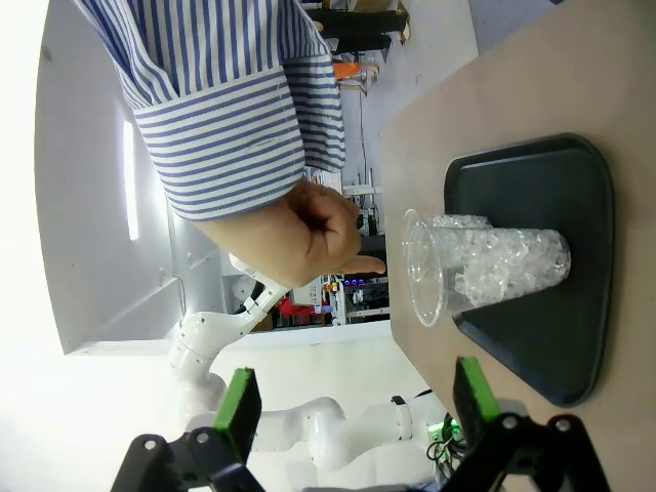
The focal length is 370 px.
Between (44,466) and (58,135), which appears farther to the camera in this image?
(58,135)

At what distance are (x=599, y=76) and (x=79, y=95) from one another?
2.739 m

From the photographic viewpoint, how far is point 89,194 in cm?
215.4

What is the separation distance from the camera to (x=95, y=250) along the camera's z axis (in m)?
2.189

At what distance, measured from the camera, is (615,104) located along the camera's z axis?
0.217 meters

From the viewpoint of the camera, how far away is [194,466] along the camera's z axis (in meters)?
0.085

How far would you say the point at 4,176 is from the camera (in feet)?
4.821

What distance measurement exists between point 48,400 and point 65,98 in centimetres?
180.1

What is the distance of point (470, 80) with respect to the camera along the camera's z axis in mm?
466

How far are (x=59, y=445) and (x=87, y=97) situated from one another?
86.47 inches

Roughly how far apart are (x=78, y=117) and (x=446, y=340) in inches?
99.74

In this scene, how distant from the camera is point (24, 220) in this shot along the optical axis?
1.463m

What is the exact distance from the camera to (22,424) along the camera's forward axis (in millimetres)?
1213

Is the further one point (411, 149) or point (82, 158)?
point (82, 158)

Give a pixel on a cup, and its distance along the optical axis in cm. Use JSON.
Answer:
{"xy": [491, 267], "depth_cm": 28.4}

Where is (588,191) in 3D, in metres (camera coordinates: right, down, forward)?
(0.236, -0.059, 0.267)

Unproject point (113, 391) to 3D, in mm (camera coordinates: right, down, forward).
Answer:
(-842, 539, 1288)

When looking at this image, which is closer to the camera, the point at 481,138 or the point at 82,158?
the point at 481,138
